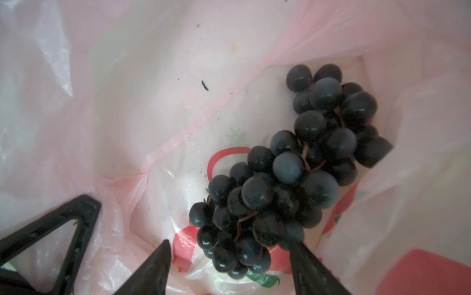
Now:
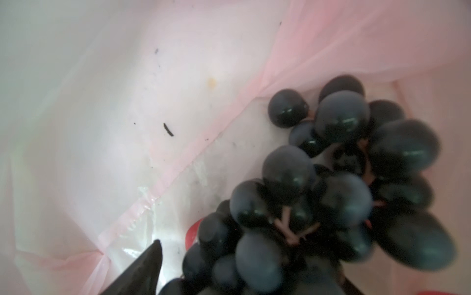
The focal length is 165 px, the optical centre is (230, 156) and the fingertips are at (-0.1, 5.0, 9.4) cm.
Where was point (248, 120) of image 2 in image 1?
[262, 82]
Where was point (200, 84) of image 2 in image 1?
[229, 52]
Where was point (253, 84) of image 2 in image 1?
[267, 56]
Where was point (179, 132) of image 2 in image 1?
[212, 87]
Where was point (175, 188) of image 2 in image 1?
[204, 128]
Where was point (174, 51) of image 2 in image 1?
[211, 26]
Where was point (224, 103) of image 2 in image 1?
[245, 68]
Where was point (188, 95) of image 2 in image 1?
[220, 60]
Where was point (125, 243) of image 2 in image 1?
[164, 164]
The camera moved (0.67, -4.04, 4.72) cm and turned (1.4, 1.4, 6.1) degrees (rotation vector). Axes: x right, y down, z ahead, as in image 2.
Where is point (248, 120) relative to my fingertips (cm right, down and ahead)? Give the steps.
In image 1: (262, 82)
Lens distortion: small, but non-square pixels can throw off triangulation
Estimated depth ≈ 10.1 cm
Right of the camera ≈ 1.1 cm
Down from the camera ≈ -2.0 cm
From the fingertips = (right, down, depth) - fingertips = (1.1, -2.0, 10.1) - (-0.1, 5.0, 9.4) = (1.2, -7.0, 0.7) cm
Between the fingers? no
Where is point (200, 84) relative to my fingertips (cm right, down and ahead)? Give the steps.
In image 1: (229, 52)
Lens distortion: small, but non-square pixels can throw off triangulation
Estimated depth ≈ 10.6 cm
Right of the camera ≈ -1.9 cm
Down from the camera ≈ -4.3 cm
From the fingertips = (right, down, depth) - fingertips = (-1.9, -4.3, 10.6) - (-0.1, 5.0, 9.4) = (-1.8, -9.3, 1.2) cm
Between the fingers? no
